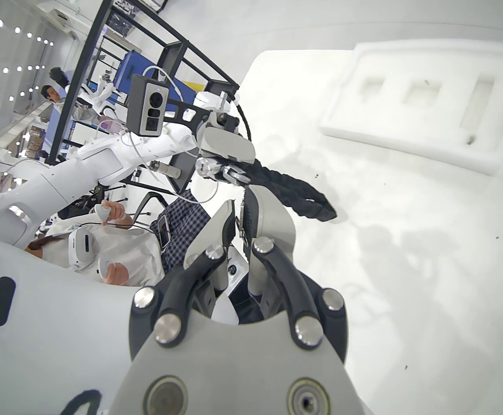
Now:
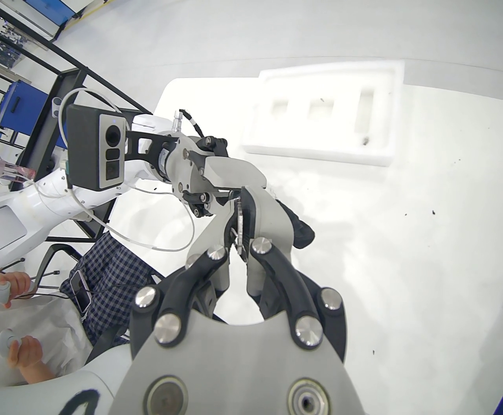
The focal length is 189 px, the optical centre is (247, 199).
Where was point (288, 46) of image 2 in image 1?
[399, 11]
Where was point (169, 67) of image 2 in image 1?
[261, 36]
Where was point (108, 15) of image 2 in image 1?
out of view
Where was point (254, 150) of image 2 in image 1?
[332, 133]
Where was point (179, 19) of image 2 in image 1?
out of view
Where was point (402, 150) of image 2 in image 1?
out of view
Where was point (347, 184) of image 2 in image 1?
[435, 187]
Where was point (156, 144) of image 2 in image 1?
moved
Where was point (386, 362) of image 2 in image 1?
[417, 384]
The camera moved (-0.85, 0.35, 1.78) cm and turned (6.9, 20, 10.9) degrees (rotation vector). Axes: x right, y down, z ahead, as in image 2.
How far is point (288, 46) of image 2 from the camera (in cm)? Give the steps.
Match in image 1: (399, 11)
Lens distortion: too large to triangulate
Estimated depth: about 122.5 cm
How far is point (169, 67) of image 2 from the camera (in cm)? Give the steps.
Match in image 1: (261, 36)
Lens distortion: too large to triangulate
Estimated depth: about 171.7 cm
